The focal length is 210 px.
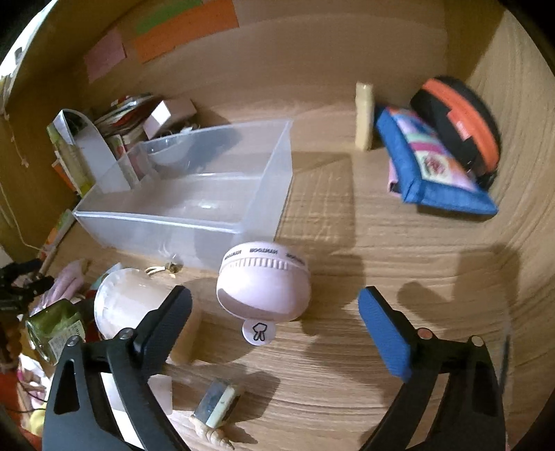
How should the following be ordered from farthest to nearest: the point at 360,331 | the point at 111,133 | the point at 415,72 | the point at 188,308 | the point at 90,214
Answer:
1. the point at 111,133
2. the point at 415,72
3. the point at 90,214
4. the point at 360,331
5. the point at 188,308

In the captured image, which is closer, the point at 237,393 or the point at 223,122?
the point at 237,393

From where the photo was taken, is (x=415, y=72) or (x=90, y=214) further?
(x=415, y=72)

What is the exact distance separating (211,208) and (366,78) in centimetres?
28.8

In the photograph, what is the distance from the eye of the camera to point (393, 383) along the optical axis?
0.336ft

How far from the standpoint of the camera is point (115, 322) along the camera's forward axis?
108mm

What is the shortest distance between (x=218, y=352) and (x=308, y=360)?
0.07 meters

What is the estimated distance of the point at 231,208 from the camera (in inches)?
9.69

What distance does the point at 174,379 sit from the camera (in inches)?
5.01

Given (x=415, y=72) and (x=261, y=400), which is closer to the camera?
(x=261, y=400)

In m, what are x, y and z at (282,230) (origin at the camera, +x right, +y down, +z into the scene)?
(0.009, 0.000, 0.211)

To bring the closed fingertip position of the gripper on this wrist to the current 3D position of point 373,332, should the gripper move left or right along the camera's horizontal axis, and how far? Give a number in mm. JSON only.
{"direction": "right", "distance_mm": 46}

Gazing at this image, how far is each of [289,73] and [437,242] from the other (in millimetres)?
298

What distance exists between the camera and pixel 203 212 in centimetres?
25.1

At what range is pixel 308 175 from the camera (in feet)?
0.87

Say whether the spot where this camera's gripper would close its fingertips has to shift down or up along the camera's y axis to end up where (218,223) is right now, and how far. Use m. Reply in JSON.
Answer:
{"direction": "up", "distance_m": 0.041}

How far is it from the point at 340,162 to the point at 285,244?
0.15 metres

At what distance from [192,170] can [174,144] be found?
0.172 feet

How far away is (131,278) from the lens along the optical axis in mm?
133

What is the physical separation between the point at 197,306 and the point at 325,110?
1.046ft

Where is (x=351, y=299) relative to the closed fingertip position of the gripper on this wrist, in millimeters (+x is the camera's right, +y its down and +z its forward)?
(60, 16, 24)

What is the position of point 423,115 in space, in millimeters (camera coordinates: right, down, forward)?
(185, -144, 189)

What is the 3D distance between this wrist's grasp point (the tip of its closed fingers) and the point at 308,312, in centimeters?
4.3

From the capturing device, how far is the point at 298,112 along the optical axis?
307 millimetres

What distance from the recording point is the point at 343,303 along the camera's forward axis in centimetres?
15.2

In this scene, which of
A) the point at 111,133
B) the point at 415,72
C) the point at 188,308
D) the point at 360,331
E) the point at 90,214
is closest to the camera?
the point at 188,308

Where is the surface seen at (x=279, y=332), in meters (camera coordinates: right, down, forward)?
(0.004, 0.075, 0.146)
